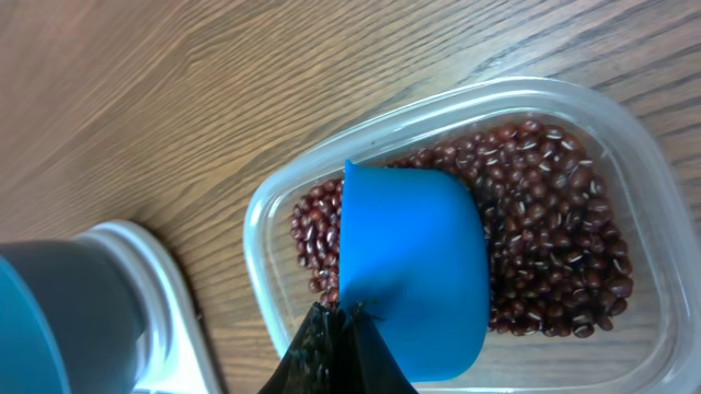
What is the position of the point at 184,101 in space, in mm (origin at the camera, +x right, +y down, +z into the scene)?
(-124, -72, 269)

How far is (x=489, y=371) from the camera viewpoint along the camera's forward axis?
19.6cm

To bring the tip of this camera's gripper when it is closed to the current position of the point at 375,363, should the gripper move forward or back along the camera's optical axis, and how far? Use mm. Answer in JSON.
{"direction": "back", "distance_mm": 32}

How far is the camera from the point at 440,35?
0.18 m

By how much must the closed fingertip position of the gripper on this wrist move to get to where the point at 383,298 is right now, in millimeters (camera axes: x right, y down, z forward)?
(11, -5, 10)

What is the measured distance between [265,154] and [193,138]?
71 mm

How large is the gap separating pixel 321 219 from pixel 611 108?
0.14 m

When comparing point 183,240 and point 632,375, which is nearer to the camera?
point 632,375

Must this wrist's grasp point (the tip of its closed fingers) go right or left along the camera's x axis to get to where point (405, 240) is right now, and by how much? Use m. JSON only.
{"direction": "right", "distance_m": 0.018}

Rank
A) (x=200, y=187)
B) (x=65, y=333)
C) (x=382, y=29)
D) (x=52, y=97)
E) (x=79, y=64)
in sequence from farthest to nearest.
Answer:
(x=52, y=97) → (x=79, y=64) → (x=200, y=187) → (x=65, y=333) → (x=382, y=29)

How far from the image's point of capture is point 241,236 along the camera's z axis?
266 millimetres

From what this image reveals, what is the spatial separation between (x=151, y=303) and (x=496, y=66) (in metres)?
0.29

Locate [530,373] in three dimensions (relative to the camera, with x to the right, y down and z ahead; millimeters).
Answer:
(96, 94, 185)

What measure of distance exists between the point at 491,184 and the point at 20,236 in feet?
1.86

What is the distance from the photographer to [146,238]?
0.30 metres

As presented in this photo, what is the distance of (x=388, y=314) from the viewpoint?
0.10 meters

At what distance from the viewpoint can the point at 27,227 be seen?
1.422 ft

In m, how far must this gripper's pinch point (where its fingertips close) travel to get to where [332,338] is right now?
0.02

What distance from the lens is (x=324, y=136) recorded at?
219 mm

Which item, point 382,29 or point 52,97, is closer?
point 382,29

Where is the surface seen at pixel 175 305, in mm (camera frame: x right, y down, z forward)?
(-139, 89, 286)

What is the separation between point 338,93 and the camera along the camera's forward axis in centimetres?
20.9

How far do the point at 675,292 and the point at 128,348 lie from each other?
0.32 meters

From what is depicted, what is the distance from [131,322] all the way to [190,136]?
0.14 meters

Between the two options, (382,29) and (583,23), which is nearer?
(583,23)

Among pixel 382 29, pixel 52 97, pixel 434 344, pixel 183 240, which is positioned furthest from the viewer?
pixel 52 97

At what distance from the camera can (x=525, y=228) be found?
14.5 centimetres
